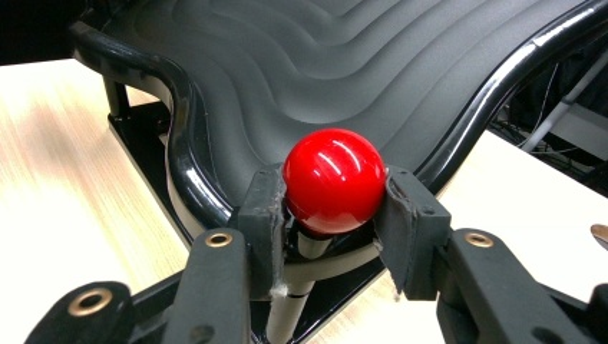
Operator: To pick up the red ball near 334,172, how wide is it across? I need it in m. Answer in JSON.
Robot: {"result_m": 0.029}
